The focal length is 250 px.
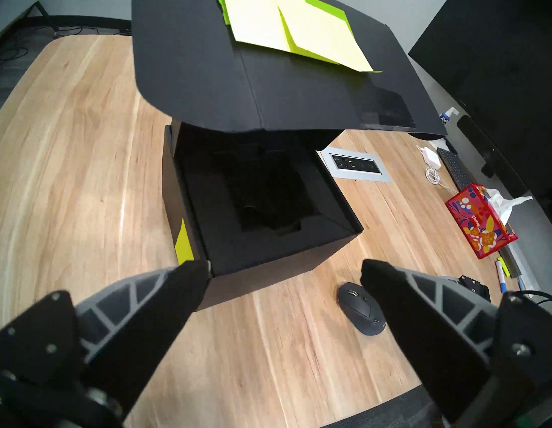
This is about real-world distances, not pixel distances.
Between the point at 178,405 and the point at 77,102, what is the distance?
0.586 m

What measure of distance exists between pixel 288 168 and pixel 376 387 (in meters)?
0.390

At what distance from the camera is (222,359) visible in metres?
0.326

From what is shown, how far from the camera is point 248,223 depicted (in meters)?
0.284

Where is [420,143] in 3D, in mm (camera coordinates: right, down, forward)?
(654, -315, 1025)

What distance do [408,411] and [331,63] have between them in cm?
160.2

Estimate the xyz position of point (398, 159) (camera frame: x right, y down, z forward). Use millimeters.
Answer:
(448, -195, 844)

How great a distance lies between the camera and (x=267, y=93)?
129mm

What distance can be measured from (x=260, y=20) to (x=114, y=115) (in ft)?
1.565

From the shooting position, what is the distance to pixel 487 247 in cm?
68.7

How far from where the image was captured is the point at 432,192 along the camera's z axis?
2.660 ft

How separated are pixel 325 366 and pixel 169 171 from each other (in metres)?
0.370

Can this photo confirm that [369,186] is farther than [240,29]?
Yes

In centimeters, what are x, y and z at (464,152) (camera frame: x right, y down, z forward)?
(99.9, -32.0, 115.1)

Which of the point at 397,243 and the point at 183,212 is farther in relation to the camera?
the point at 397,243

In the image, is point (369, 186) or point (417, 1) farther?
point (417, 1)

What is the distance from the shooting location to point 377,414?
1038mm

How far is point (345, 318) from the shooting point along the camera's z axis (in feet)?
1.400

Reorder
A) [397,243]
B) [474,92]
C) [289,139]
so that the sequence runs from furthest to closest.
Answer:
[474,92]
[397,243]
[289,139]

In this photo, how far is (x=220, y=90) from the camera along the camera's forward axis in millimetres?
118

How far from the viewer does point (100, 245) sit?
341 millimetres

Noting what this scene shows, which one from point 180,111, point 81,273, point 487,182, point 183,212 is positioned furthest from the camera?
point 487,182

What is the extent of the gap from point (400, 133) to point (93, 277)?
1133mm
